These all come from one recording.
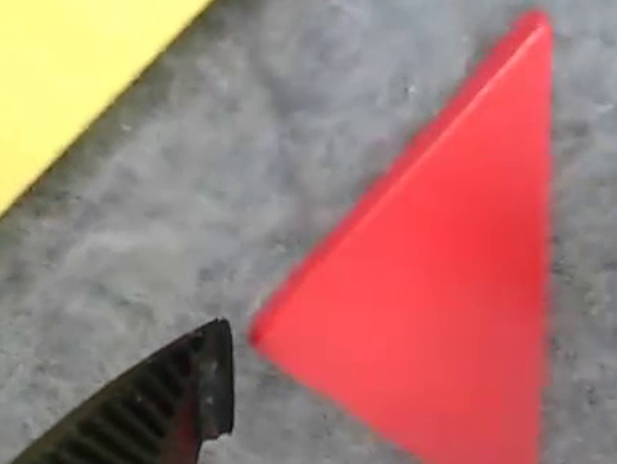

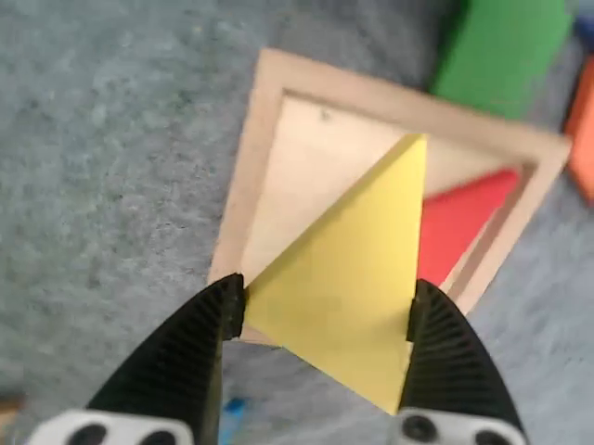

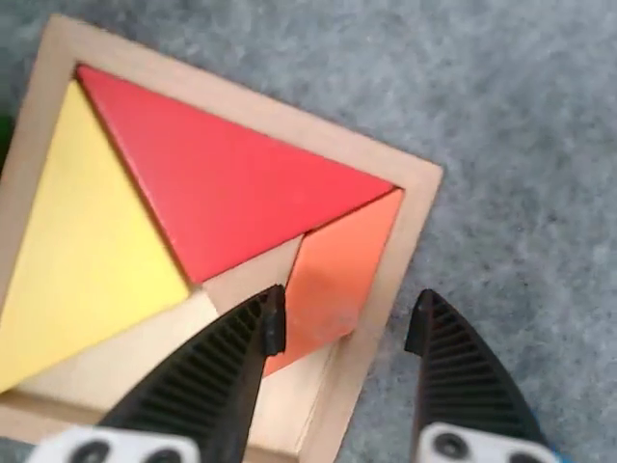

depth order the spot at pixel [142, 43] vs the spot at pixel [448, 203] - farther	the spot at pixel [448, 203]
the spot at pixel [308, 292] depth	137 millimetres
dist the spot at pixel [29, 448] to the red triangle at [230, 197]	107 millimetres
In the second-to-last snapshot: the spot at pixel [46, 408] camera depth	204 millimetres
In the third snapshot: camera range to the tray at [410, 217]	139 millimetres
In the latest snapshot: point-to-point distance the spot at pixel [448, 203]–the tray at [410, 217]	19 millimetres
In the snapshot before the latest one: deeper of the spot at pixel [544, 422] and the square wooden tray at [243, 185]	the spot at pixel [544, 422]
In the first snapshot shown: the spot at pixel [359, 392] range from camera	133 millimetres
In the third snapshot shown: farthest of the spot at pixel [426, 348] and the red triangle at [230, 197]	the red triangle at [230, 197]
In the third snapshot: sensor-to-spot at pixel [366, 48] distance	138 millimetres
